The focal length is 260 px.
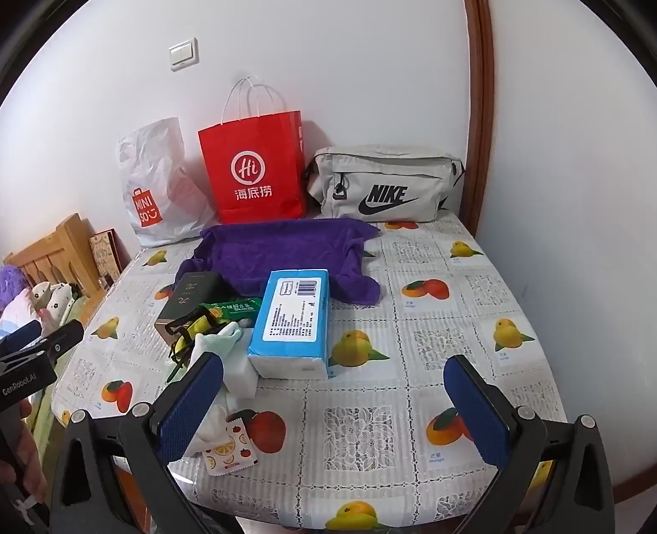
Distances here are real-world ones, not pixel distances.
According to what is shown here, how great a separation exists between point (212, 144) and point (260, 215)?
22.2 cm

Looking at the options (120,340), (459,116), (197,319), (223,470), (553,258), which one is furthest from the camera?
(459,116)

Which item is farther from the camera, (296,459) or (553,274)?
(553,274)

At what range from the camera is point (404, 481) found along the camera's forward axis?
195mm

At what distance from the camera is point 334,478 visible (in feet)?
0.678

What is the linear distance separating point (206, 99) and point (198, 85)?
0.180ft

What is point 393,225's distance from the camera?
612 mm

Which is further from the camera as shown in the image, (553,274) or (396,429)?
(553,274)

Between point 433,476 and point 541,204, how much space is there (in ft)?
1.849

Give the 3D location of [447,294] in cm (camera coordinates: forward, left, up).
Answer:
(41.0, -20.3, -4.6)

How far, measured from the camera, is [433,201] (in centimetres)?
59.4

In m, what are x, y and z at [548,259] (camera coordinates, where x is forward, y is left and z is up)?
(0.418, -0.480, 0.023)

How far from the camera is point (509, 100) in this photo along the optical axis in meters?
0.437

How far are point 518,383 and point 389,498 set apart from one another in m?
0.228

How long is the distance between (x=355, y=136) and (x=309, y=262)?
0.386 metres

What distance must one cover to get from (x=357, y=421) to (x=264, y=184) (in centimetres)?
53.2

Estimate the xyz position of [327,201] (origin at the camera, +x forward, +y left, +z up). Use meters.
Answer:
(0.616, 0.002, 0.158)

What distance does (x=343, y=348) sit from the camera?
0.346 metres

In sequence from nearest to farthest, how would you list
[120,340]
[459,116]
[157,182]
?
1. [120,340]
2. [157,182]
3. [459,116]

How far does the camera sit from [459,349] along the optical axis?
0.323 metres

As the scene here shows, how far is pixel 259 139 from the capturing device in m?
0.526

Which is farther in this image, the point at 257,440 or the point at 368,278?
the point at 368,278

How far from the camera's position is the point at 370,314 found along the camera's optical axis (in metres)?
0.392
